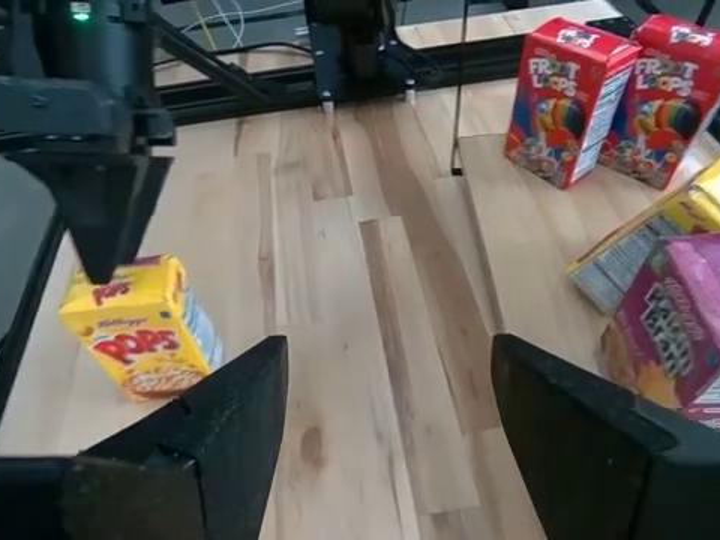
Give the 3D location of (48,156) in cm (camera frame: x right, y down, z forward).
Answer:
(-14.3, -5.2, 22.0)

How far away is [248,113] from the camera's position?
2.085ft

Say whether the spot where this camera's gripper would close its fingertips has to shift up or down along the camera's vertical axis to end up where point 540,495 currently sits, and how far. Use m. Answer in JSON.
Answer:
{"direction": "down", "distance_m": 0.021}

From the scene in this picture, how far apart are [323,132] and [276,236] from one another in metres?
0.176

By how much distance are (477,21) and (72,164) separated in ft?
2.268

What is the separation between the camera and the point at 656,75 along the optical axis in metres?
0.385

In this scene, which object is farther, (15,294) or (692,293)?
(15,294)

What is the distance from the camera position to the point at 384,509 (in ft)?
1.080

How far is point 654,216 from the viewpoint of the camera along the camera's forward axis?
11.22 inches

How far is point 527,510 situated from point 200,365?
0.815ft

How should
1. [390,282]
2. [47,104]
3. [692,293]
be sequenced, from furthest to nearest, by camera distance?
1. [390,282]
2. [692,293]
3. [47,104]

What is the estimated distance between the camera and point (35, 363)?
417 millimetres

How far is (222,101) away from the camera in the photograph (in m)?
0.634

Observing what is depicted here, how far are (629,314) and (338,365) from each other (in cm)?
21.5

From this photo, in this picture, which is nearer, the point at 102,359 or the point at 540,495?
the point at 540,495

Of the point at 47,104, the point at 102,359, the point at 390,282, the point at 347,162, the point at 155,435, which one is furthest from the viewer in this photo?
the point at 347,162

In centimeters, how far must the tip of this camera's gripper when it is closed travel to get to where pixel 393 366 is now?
29.3

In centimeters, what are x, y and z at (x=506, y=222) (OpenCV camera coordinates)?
(12.7, -4.1, 42.6)

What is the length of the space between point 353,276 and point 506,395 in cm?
36.3

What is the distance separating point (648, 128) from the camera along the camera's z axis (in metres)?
0.411

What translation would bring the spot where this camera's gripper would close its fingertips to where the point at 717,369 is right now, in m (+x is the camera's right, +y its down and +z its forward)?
(0.150, 0.025, 0.108)

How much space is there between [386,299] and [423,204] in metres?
0.126

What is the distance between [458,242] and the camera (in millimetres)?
474

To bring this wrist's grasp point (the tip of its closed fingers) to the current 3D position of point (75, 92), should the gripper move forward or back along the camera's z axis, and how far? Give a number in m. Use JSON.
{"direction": "forward", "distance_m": 0.081}

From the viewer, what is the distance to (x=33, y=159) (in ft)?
0.722

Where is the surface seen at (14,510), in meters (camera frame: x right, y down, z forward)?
(-0.026, 0.018, 0.035)

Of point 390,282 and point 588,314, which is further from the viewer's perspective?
point 390,282
